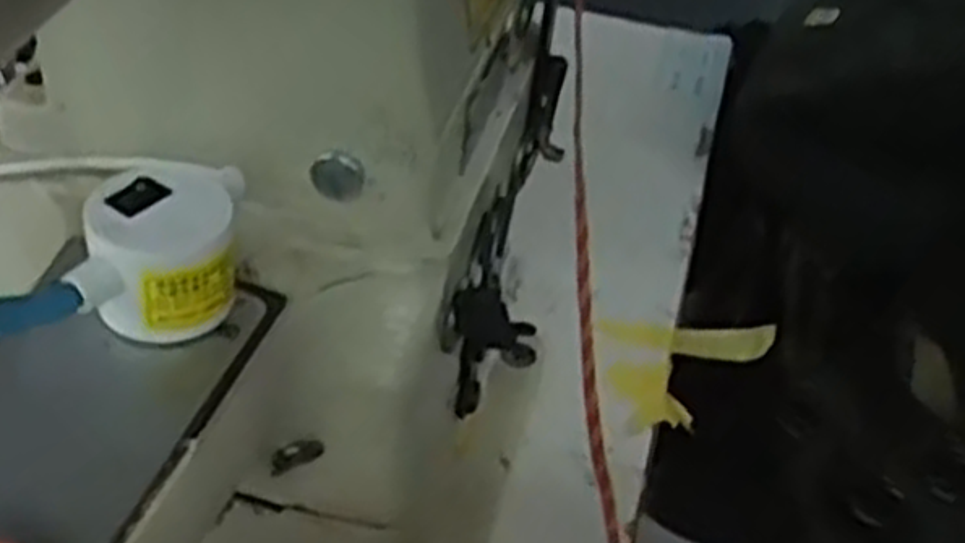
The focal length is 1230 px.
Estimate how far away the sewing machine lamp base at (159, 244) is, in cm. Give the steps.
Opposite edges: (148, 166), (148, 345)
Real size: about 4.6 cm
Apparent size = 345 - 166 = 179 px
Depth = focal length * real size / apparent size = 1230 * 4.6 / 179 = 31.6 cm
